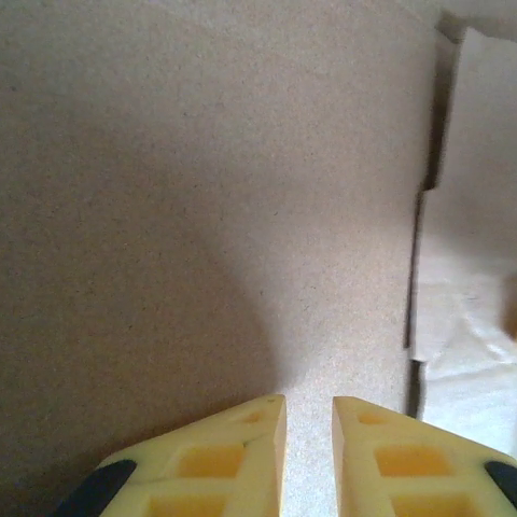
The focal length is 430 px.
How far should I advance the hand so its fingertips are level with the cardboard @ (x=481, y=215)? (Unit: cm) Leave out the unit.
8.1
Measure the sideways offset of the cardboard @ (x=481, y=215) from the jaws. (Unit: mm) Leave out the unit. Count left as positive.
-65
